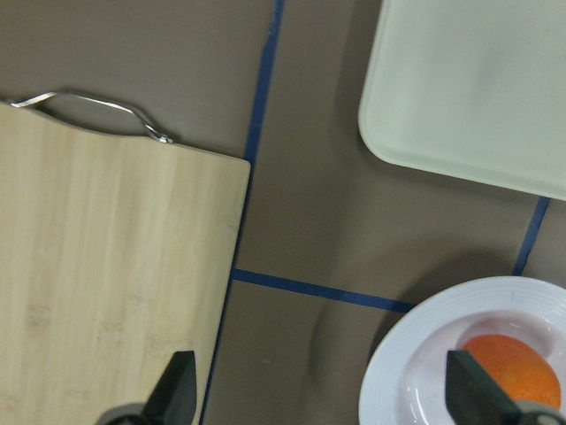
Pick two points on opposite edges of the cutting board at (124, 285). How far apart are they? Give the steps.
Actual size ≈ 22.7 cm
Edges: (124, 136), (124, 405)
Apparent size = 405 - 136 = 269 px
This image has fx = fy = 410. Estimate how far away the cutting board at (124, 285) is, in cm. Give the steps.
Depth = focal length × actual size / apparent size = 410 × 22.7 / 269 = 34.6 cm
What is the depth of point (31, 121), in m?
0.298
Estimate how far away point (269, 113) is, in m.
0.311
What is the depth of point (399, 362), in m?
0.329
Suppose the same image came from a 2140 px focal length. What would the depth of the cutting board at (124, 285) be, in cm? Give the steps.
Depth = focal length × actual size / apparent size = 2140 × 22.7 / 269 = 180.6 cm
